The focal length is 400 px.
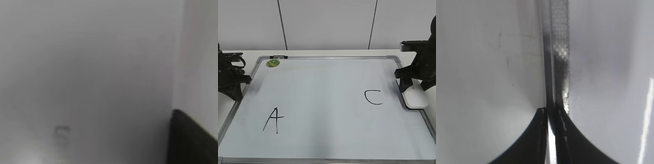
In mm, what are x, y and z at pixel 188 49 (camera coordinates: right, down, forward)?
(34, -14, 180)

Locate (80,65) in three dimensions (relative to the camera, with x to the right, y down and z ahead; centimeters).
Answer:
(-0.7, -0.4, 10.4)

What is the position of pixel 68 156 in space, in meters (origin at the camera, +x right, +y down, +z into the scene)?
(-0.011, 0.020, 0.109)

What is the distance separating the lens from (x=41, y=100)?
104 millimetres

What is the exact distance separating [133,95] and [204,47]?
82 millimetres

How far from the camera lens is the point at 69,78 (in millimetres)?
104

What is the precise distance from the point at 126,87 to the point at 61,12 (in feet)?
0.086

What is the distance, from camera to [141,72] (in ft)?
0.352

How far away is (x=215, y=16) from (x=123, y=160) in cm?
9.1

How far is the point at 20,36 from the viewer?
0.327ft

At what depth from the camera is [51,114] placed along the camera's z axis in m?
0.106

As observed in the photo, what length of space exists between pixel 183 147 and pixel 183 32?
0.278 feet

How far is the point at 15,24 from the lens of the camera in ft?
0.324

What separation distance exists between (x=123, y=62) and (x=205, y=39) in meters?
0.084

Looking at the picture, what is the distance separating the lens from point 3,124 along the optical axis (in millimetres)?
105

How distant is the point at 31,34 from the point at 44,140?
0.029 meters

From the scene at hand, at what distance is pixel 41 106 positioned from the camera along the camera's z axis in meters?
0.105

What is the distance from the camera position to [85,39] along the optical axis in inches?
4.03
